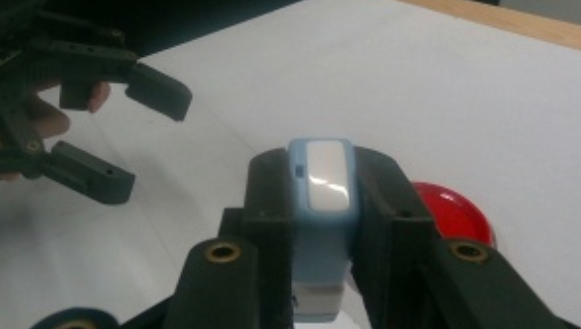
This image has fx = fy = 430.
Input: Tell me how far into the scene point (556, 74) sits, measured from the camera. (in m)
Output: 0.364 metres
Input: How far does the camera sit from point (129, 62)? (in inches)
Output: 10.2 inches
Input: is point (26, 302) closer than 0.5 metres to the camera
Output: yes
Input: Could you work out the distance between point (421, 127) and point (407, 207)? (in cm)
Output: 26.7 centimetres
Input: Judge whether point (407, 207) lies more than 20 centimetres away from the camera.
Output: no
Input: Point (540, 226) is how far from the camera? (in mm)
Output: 243 millimetres
